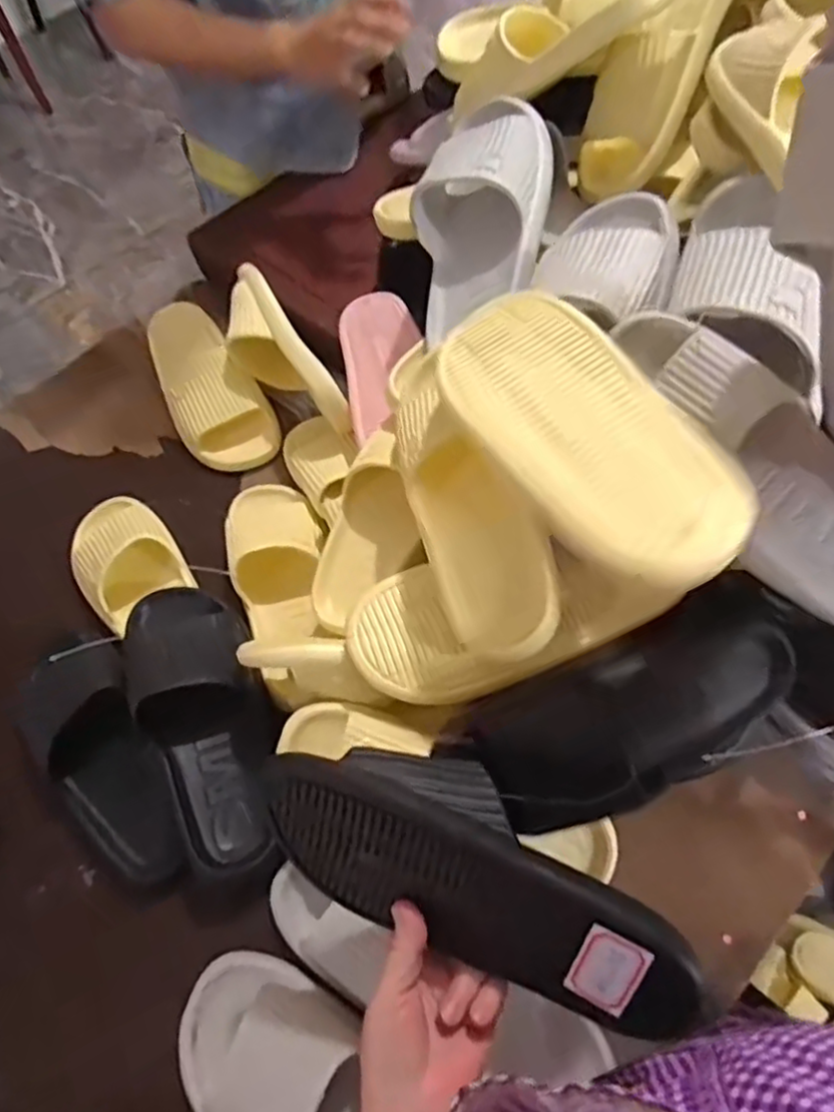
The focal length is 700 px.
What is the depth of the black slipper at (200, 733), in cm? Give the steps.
Edge pixels: (156, 591), (260, 867)
True size parallel to the image plane ≈ 26.0 cm
Apparent size = sqrt((260 - 156)^2 + (867 - 591)^2) = 295 px
Distance = focal length * true size / apparent size = 700 * 26.0 / 295 = 61.7 cm
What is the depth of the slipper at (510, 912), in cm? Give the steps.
Edge pixels: (265, 780), (700, 978)
True size parallel to the image plane ≈ 29.8 cm
Apparent size = sqrt((700 - 265)^2 + (978 - 780)^2) = 478 px
Distance = focal length * true size / apparent size = 700 * 29.8 / 478 = 43.6 cm
